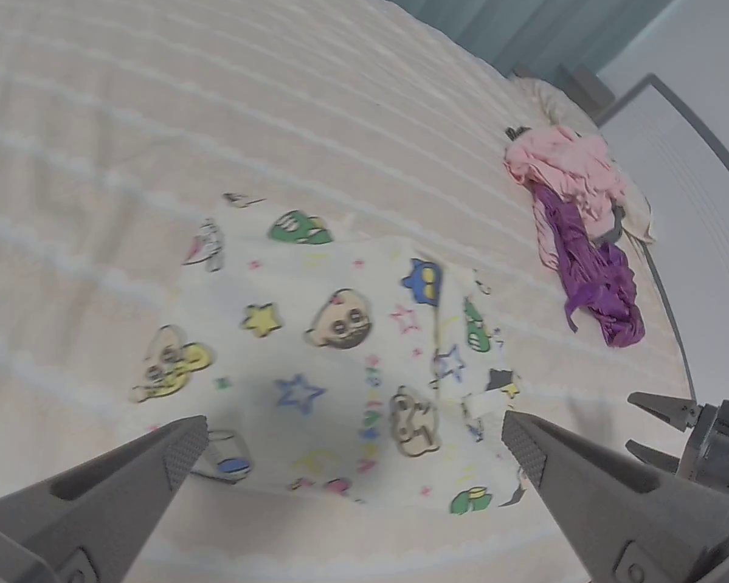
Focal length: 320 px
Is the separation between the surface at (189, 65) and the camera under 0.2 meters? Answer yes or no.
no

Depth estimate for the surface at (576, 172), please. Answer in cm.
about 52.8 centimeters

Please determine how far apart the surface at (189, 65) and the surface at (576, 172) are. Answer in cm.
about 67.3 centimeters

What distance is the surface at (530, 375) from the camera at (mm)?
about 339 millimeters

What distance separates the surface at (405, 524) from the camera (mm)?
about 205 millimeters

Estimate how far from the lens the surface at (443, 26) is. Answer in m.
about 1.064 meters

